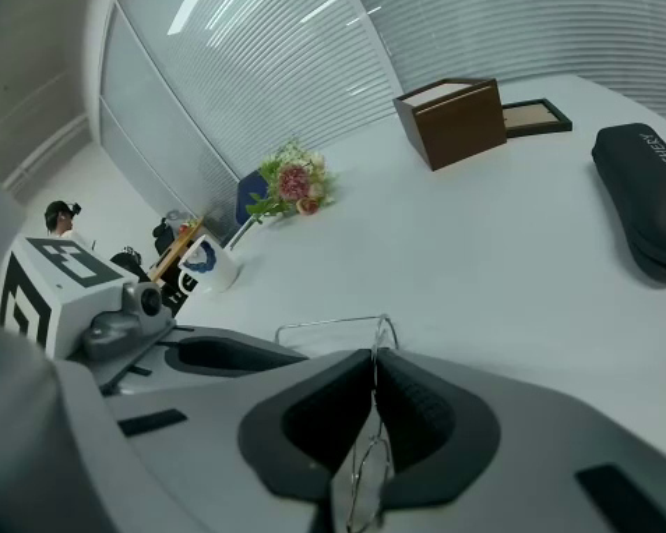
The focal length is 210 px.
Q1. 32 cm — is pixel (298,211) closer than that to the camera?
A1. No.

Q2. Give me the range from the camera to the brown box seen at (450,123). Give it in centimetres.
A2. 21.3

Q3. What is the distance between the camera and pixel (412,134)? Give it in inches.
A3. 12.0

